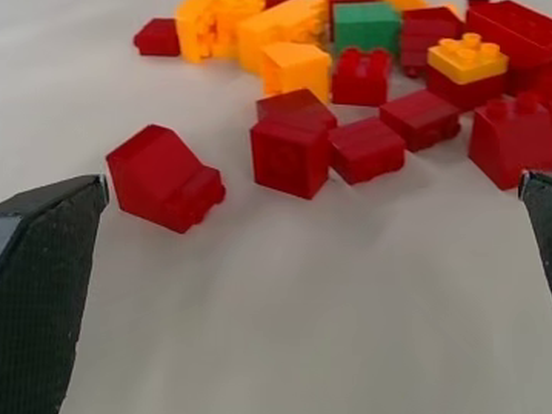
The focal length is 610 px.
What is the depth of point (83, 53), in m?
0.428
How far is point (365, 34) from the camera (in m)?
0.374
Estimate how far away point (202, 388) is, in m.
0.200
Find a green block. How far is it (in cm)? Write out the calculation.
Pixel: (366, 26)
Edges: (334, 28), (400, 28)
Span in pixels = 400 - 334 = 66 px
Real span ≈ 4.1 cm
Depth = focal length * real span / span in pixels = 610 * 4.1 / 66 = 37.9 cm
